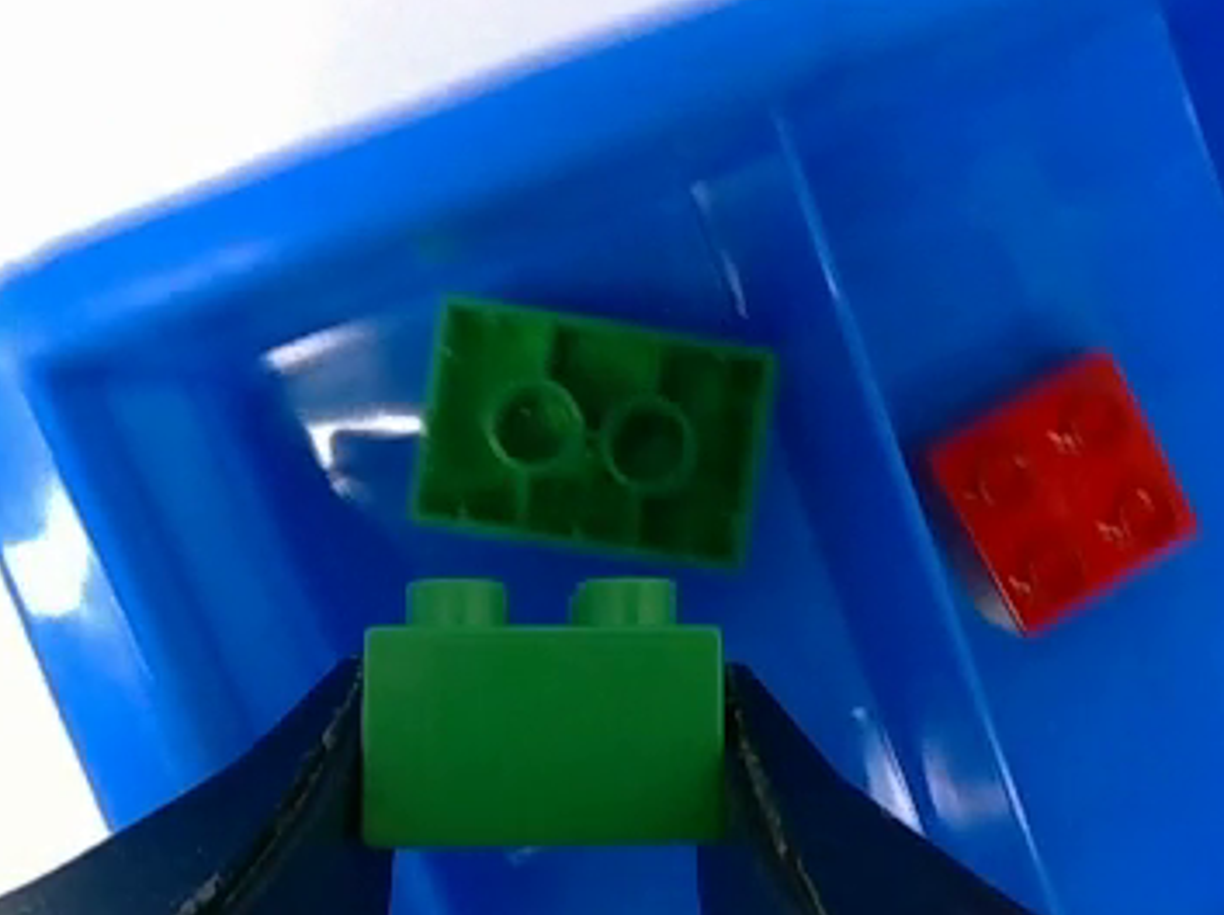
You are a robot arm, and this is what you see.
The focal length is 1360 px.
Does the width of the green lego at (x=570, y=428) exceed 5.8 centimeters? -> No
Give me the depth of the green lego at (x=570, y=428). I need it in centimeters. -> Approx. 19.1 centimeters
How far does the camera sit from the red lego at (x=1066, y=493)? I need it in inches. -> Approx. 7.9 inches
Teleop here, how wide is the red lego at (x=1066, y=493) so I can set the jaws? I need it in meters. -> Approx. 0.032 meters
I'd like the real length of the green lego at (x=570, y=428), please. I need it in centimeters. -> Approx. 4.7 centimeters
